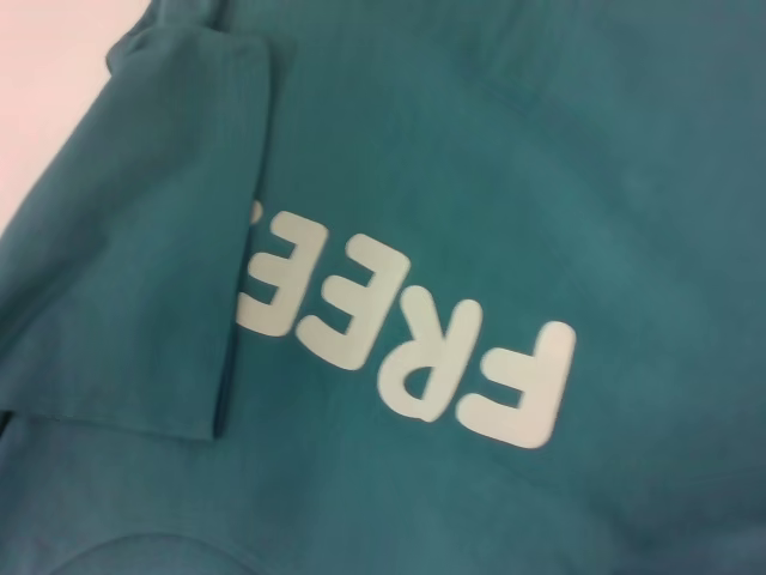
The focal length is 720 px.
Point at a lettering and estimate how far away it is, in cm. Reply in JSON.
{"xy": [407, 346], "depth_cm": 28.4}
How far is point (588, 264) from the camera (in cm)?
26.4
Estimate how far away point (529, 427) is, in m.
0.26
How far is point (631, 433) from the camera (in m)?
0.24
